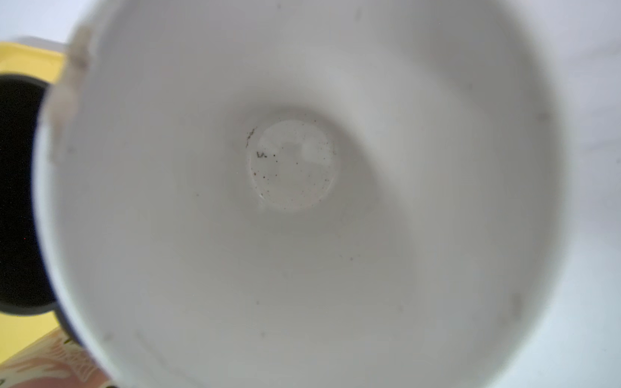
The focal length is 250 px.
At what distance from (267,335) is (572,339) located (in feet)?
0.790

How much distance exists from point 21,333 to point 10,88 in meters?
0.231

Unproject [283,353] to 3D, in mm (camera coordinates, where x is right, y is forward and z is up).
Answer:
(-8, 71, -40)

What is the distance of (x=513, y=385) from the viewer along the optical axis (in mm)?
211

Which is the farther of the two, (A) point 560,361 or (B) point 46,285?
(A) point 560,361

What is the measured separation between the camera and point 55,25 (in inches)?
6.71

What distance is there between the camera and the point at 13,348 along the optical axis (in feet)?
0.661

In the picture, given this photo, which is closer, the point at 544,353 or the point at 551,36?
the point at 551,36

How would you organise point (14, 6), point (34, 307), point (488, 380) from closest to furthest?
point (488, 380) → point (34, 307) → point (14, 6)

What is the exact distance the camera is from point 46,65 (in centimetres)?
16.8

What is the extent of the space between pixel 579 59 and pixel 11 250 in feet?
1.147

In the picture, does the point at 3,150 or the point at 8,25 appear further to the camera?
the point at 8,25

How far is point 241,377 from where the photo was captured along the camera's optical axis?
0.062m

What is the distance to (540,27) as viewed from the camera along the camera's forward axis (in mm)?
181

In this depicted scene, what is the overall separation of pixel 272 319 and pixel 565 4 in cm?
26.1

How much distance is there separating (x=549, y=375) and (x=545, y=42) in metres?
0.219

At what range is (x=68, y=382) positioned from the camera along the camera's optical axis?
0.119m

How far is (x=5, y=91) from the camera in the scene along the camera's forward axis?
0.085 m

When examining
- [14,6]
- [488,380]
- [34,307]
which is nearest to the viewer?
[488,380]

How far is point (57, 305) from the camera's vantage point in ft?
0.302

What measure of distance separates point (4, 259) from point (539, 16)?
336 millimetres

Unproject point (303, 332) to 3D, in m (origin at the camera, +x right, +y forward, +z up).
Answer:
(-0.003, 0.079, -0.039)

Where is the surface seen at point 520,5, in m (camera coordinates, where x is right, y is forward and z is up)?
(0.143, 0.178, 0.122)
